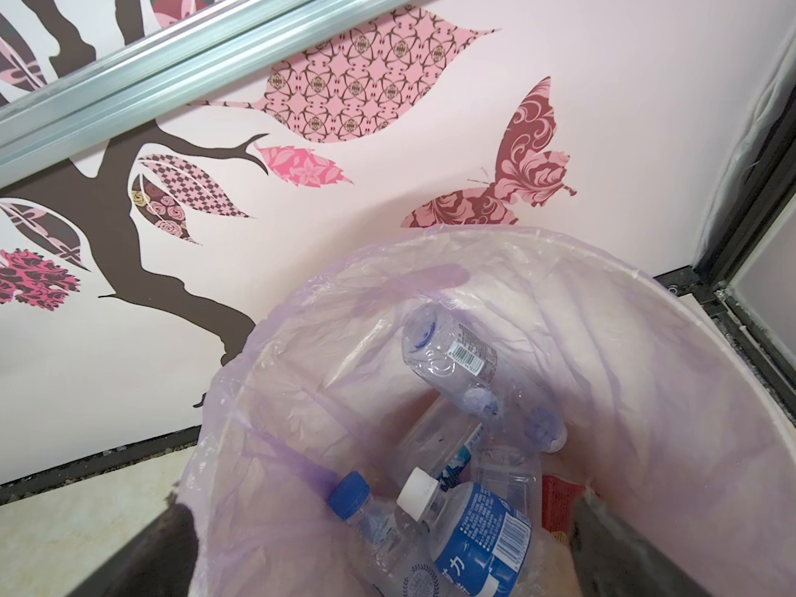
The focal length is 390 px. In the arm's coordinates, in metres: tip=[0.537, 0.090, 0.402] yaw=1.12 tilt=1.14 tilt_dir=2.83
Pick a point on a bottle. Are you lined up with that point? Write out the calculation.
Bottle: pixel (502, 561)
Going straight down, the gripper lands at: (470, 577)
Error right in the image ~ 0.022 m
Error up in the image ~ 0.007 m
Image right, in the arm's axes = (cos(yaw), sin(yaw)) = (cos(1.12), sin(1.12)) = (0.436, 0.900)
Image up, in the arm's axes = (-sin(yaw), cos(yaw)) = (-0.900, 0.436)
Move = error right * image right + error up * image up = 0.022 * (0.436, 0.900) + 0.007 * (-0.900, 0.436) = (0.003, 0.023) m
Target = tip + move = (0.537, 0.090) + (0.003, 0.023) = (0.540, 0.113) m
Distance to move = sqrt(0.003**2 + 0.023**2) = 0.023 m
Lined up (within 0.02 m)? 0.023 >= 0.02, so no
